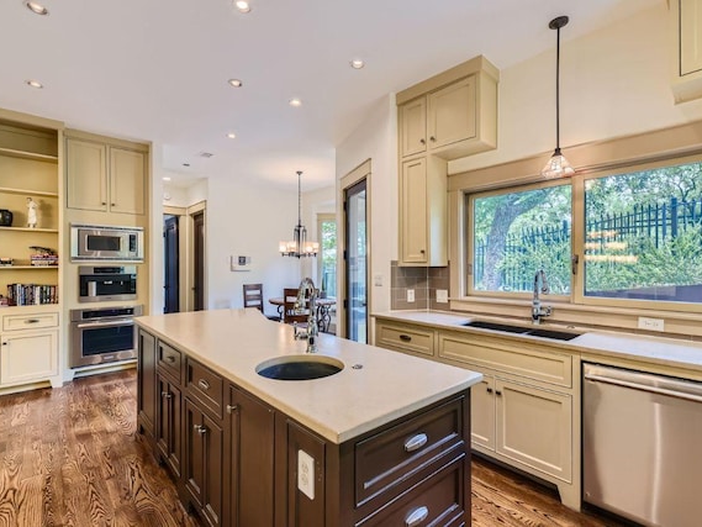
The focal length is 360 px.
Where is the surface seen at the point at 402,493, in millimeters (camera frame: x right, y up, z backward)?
(160, -720, -1136)

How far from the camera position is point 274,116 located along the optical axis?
3.69 m

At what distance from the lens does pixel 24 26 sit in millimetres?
2251

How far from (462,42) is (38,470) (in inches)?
158

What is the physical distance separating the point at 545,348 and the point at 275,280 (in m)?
5.64

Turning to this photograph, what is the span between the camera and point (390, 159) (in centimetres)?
328

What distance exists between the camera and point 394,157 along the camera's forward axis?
10.7ft

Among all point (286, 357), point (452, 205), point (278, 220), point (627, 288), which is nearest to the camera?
point (286, 357)

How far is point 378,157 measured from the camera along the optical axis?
3.49m

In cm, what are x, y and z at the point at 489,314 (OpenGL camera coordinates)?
(110, -41, -293)

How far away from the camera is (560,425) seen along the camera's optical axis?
2.04 metres

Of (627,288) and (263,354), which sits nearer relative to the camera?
(263,354)

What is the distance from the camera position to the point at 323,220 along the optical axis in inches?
286

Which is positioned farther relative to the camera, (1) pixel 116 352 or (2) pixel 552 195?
(1) pixel 116 352

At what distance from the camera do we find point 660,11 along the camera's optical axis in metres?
2.18

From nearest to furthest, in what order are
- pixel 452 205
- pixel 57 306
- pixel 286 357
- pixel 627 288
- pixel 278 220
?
1. pixel 286 357
2. pixel 627 288
3. pixel 452 205
4. pixel 57 306
5. pixel 278 220

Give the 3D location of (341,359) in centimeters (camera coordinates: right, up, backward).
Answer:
(-5, -43, -161)

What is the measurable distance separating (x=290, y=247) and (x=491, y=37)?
458 centimetres

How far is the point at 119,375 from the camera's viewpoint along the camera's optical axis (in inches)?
168

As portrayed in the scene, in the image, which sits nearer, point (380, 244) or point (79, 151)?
point (380, 244)

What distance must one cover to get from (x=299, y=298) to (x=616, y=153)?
2190mm

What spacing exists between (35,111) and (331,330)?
490cm

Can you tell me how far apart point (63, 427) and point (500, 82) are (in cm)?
451
